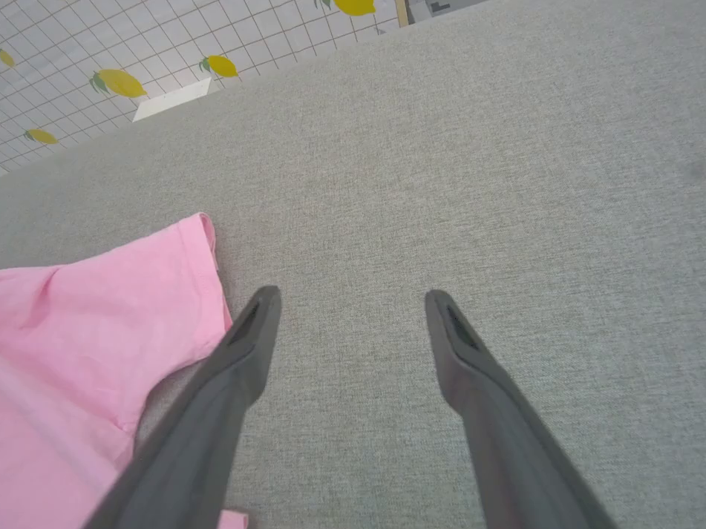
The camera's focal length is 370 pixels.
Query: depth from camera for the point at (561,216)
Reply in plain English.
Result: Roughly 20.2 centimeters from the viewpoint.
Query: If I drew a straight line from the tiled wall located at (87,43) to the point at (267,33), how long would it be? Reply in plain English.
Result: I'd say 40.4 centimeters.
Query: From this vantage point, how far off is the tiled wall located at (87,43)? Reply in plain English.
Result: Somewhere near 77.2 centimeters.
Query: Give me the depth of the point at (267,33). Reply in plain English.
Result: The depth is 78.7 centimeters.
